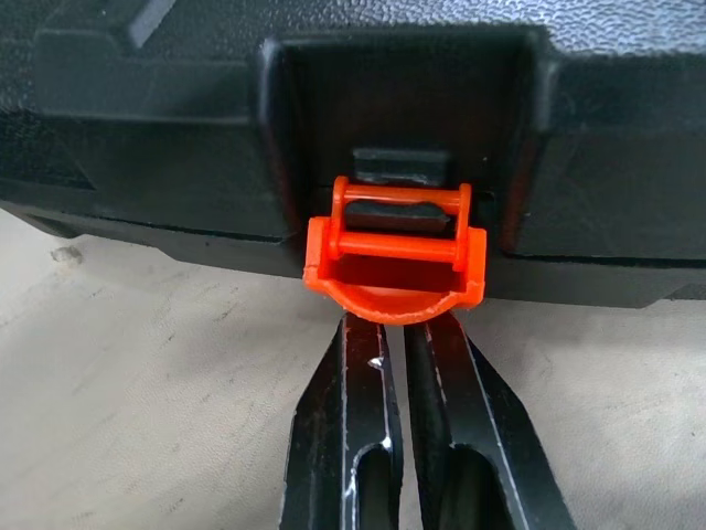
Query: Please work out how wide the small orange latch near (395,255) is. (in mm) Just the number.
Result: 28
Query: From where this photo was taken, how far away is the small orange latch near (395,255)? (in mm) Just the number.
Result: 68
